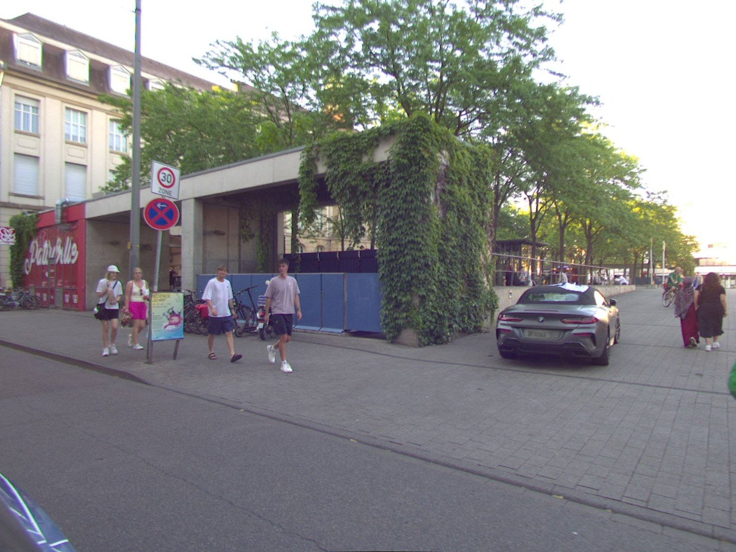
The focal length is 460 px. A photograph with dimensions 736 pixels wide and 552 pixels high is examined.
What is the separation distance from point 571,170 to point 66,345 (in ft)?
51.5

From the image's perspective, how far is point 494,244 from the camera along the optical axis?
13.3 metres

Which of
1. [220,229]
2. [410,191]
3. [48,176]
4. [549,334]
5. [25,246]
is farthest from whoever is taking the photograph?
[48,176]

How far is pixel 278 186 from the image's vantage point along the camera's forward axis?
46.4 ft

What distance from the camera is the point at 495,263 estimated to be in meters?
13.2

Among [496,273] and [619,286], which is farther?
[619,286]

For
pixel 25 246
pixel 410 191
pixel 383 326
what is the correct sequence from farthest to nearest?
1. pixel 25 246
2. pixel 383 326
3. pixel 410 191

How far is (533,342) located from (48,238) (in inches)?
1039

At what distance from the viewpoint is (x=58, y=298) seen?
78.9 ft

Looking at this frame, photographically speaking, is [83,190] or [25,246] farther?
[83,190]

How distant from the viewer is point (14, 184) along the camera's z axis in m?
37.0

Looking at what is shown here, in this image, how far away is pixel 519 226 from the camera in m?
47.7

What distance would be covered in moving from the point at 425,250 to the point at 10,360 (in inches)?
347

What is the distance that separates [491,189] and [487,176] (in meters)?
0.51

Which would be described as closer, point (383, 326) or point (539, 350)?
point (539, 350)

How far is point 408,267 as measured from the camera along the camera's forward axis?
10.1m

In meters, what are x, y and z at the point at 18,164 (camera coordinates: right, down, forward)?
(-27.51, -8.55, 37.26)

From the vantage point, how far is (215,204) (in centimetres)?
1598

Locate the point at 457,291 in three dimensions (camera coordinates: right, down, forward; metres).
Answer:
(2.23, 0.38, 11.24)

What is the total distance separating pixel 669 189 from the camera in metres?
37.6

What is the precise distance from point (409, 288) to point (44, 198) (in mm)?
39576

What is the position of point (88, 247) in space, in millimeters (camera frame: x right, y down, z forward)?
(-12989, -1303, 21904)

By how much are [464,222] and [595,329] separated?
509cm
